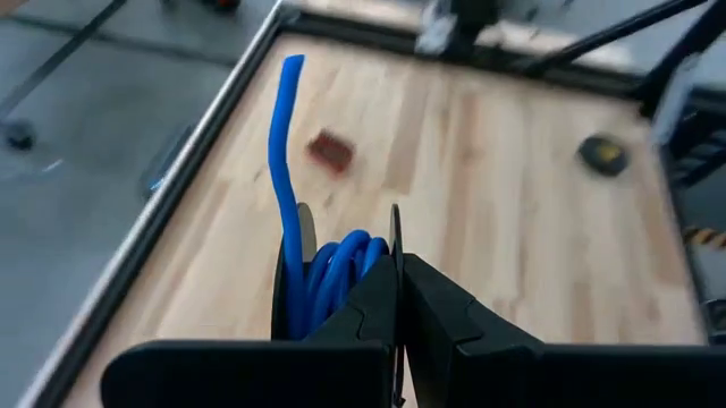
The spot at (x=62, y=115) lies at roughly 161.2 cm from the camera.
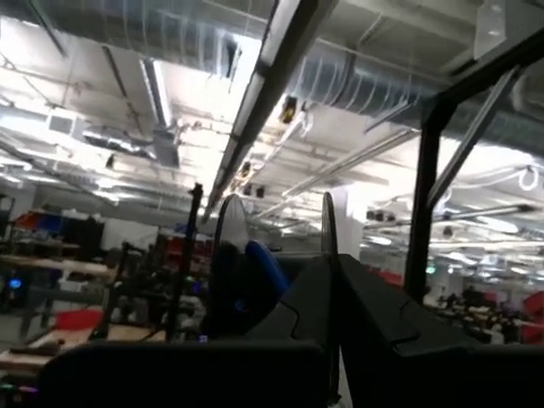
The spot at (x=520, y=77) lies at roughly 58.6 cm from the camera.
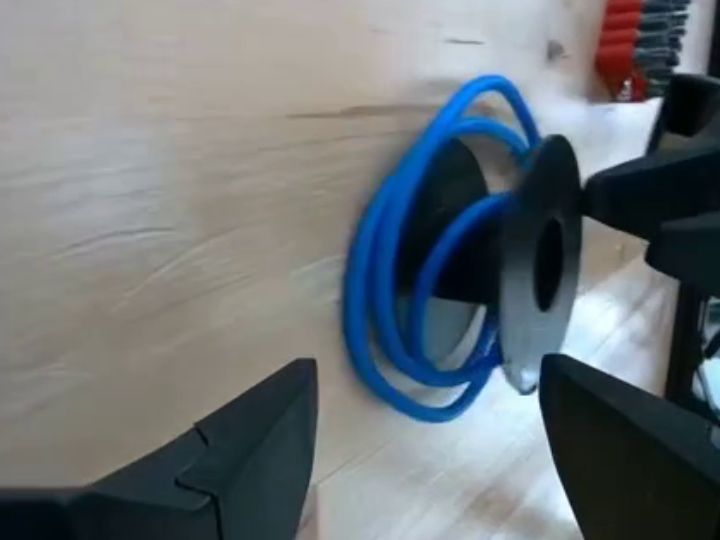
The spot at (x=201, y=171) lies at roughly 10.9 cm from the camera.
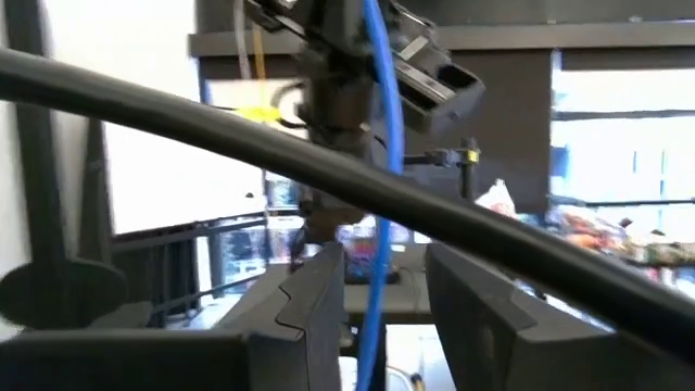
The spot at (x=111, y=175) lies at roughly 218.6 cm from the camera.
